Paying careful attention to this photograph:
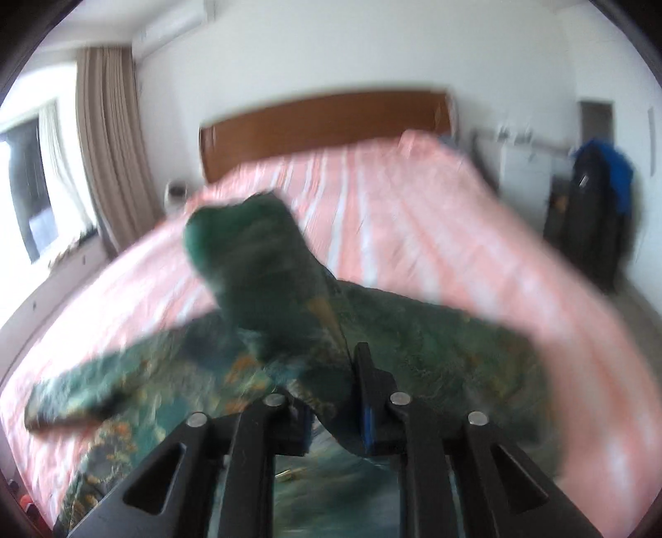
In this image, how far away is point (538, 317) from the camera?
300mm

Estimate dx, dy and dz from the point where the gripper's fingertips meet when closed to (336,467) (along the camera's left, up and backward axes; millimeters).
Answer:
(0, -126, -53)

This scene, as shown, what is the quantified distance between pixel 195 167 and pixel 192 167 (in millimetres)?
32

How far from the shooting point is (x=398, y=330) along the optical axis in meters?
0.304

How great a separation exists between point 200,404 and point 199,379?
0.139 feet

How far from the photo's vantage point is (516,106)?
47.02 inches

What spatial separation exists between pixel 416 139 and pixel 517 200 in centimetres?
73.4

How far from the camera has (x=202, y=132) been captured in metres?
1.493

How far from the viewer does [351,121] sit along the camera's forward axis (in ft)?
4.521

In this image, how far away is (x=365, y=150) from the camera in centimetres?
136.0

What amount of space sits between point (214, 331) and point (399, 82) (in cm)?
181.1

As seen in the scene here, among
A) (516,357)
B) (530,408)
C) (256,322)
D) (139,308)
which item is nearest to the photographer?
(256,322)

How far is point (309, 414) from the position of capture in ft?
0.249

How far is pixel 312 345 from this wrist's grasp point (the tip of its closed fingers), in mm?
49

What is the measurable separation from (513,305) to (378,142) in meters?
1.420

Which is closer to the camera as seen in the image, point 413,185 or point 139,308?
point 139,308

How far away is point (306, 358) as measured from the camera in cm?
8.2

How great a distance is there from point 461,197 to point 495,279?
1.989 ft

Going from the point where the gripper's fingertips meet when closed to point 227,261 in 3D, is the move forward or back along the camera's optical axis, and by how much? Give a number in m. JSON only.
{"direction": "back", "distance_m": 0.057}

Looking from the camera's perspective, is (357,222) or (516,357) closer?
(516,357)

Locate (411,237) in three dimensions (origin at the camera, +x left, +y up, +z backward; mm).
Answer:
(-194, 118, -620)

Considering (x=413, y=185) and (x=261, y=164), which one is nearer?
(x=413, y=185)

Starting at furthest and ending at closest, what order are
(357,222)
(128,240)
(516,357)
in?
(128,240)
(357,222)
(516,357)

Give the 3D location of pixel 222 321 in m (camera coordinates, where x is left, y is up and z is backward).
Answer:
(0.179, -0.059, -0.373)

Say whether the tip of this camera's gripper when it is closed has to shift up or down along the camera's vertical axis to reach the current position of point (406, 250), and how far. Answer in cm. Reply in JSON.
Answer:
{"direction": "up", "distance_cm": 11.4}

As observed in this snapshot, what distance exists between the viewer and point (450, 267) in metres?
0.473

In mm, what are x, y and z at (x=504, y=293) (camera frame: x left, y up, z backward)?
(-290, -17, -365)
